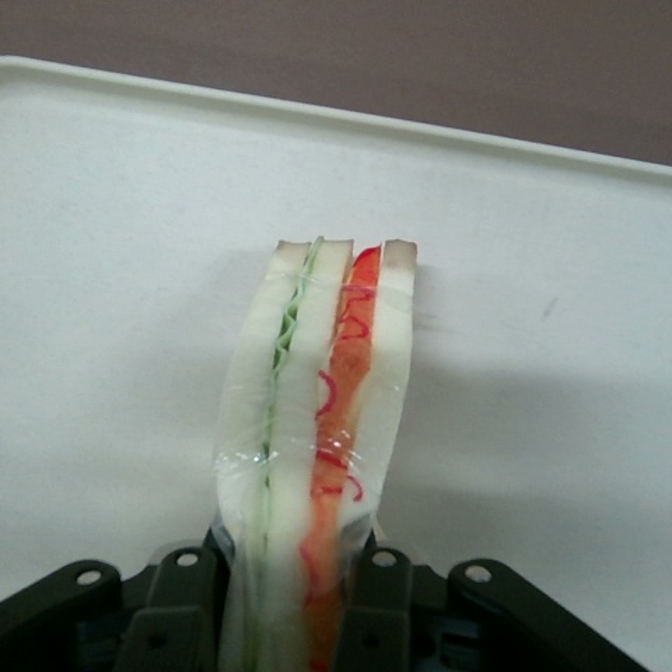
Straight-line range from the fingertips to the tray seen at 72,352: 11.8 cm.
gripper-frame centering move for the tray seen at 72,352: 9.4 cm left, 4.0 cm up.
